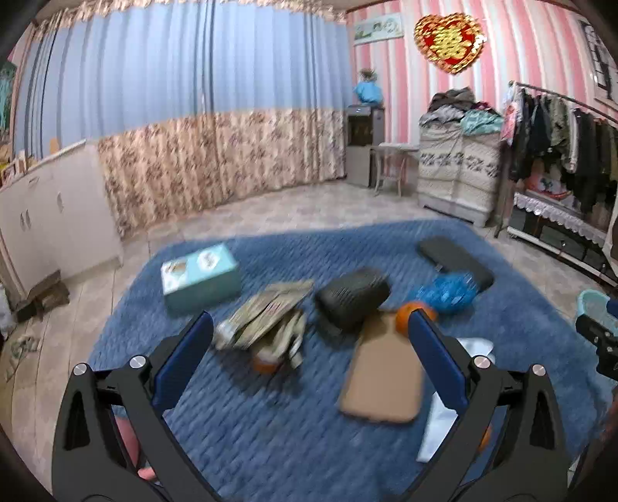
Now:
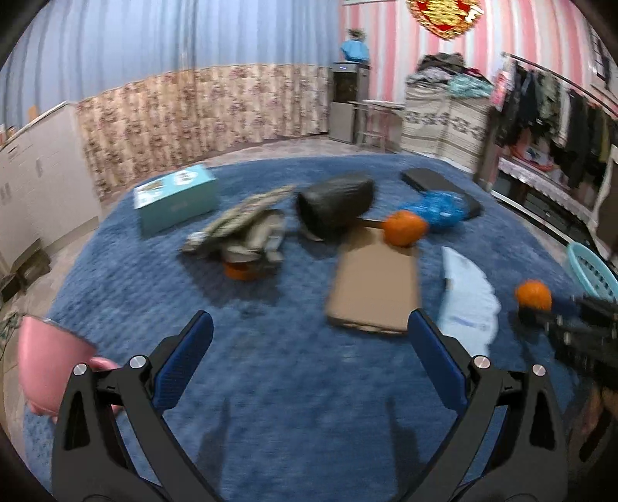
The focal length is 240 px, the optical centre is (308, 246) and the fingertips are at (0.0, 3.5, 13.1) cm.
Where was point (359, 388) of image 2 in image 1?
[363, 465]
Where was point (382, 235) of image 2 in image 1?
[394, 324]
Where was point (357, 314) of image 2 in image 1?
[367, 405]
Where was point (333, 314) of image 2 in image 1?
[346, 406]
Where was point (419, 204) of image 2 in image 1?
[430, 291]
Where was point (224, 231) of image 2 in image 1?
[252, 339]
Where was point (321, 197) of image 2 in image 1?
[338, 302]
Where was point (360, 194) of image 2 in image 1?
[375, 293]
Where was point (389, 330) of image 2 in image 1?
[394, 419]
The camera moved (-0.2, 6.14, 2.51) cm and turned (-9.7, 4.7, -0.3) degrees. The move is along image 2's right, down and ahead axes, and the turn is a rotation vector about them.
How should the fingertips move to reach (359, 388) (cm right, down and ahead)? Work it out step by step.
Match in image 1: (363, 465)
Lens distortion: too large to triangulate
Depth ≈ 13.7 cm
Right of the camera ≈ 3.4 cm
Down from the camera ≈ 9.5 cm
Offset = (right, down, depth) − fingertips = (3.4, 9.5, 13.7) − (0.0, 3.5, 13.1) = (3.4, 6.0, 0.6) cm
If I closed now, would that point be between the fingertips? no
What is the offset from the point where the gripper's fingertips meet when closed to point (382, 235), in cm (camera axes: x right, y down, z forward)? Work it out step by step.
Match in image 1: (394, 324)
Lens distortion: too large to triangulate
Depth ≈ 26.6 cm
Right of the camera ≈ 8.5 cm
Down from the camera ≈ -1.2 cm
Offset = (right, down, depth) − fingertips = (8.5, -1.2, 26.6) − (0.0, 3.5, 13.1) = (8.5, -4.7, 13.5) cm
If I closed now, would that point be between the fingertips? no
